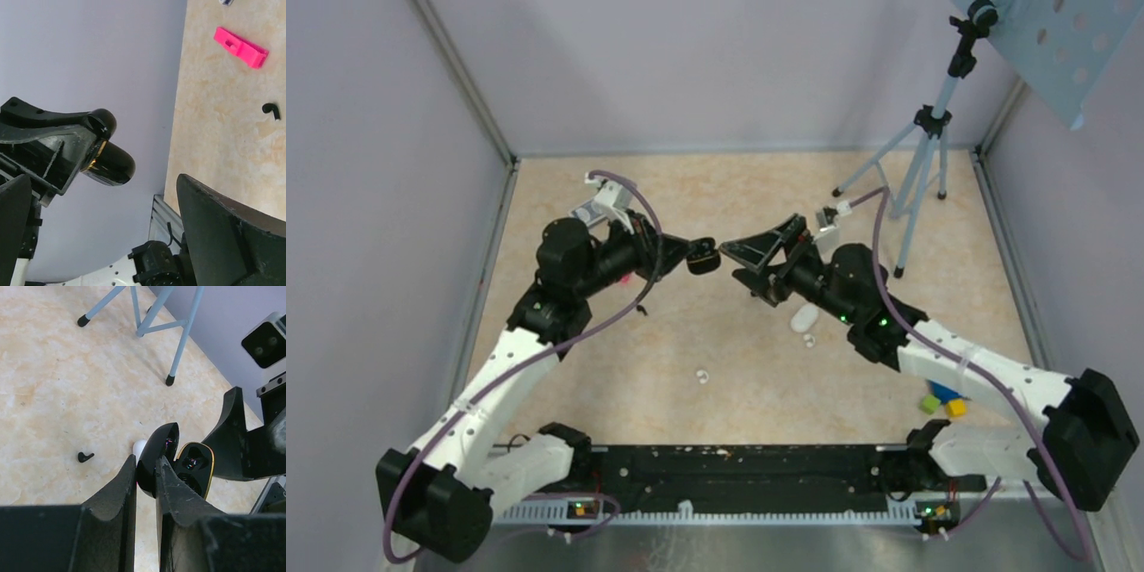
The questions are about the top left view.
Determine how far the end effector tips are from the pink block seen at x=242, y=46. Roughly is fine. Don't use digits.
forty-one centimetres
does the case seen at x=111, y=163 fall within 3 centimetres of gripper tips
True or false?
true
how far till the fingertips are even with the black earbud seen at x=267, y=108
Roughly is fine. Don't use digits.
twenty centimetres
